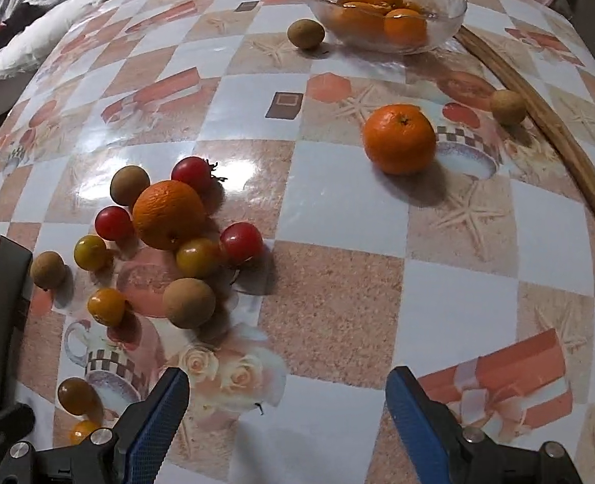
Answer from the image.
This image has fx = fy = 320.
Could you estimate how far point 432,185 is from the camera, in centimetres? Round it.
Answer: 16
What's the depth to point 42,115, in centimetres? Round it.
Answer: 26
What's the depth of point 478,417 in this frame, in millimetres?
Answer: 115
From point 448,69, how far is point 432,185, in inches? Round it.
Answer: 4
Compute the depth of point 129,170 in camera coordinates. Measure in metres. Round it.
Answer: 0.17
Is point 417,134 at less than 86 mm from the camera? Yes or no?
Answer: no
